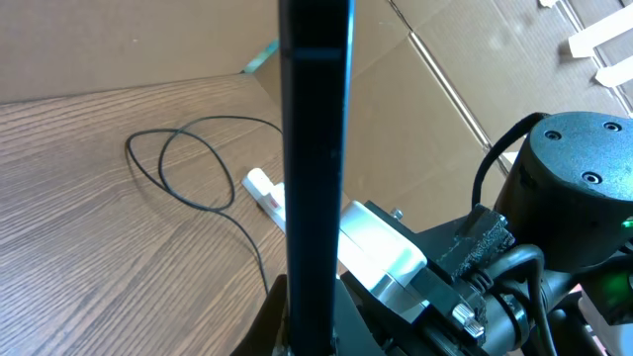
(1) What depth does the camera see pixel x=175, y=338 at, in centimetres? Leave out the unit.
Solution: 41.1
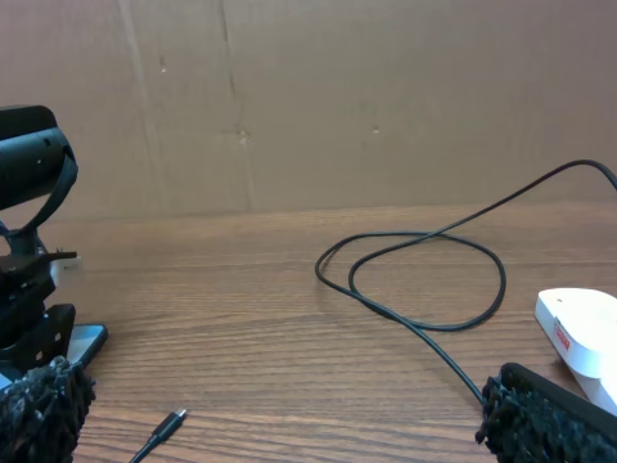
(2) What depth does the camera see pixel x=261, y=44 at, in centimetres? Leave out the unit.
Solution: 54.7
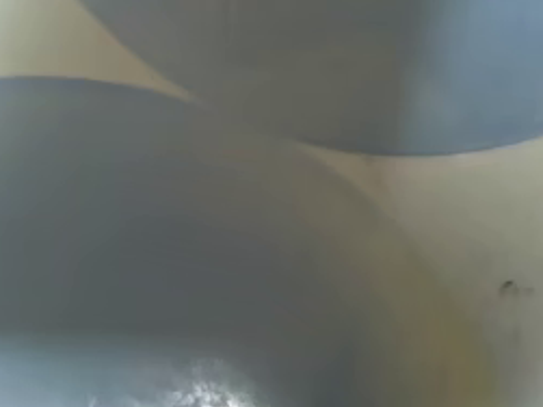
(3) What depth does the camera see pixel x=241, y=70 at, in centimetres? Leave out the unit.
Solution: 6.6
